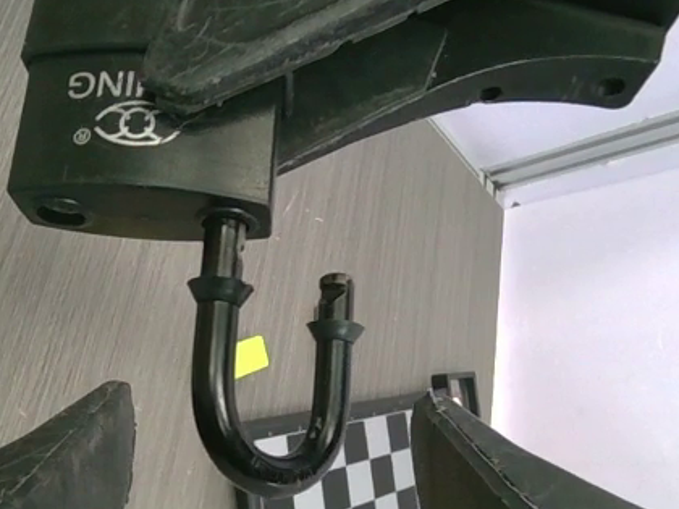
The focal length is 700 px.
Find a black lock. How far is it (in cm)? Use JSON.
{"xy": [126, 168], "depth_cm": 13.1}
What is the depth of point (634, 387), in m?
0.793
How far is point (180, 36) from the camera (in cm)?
13.2
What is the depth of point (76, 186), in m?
0.134
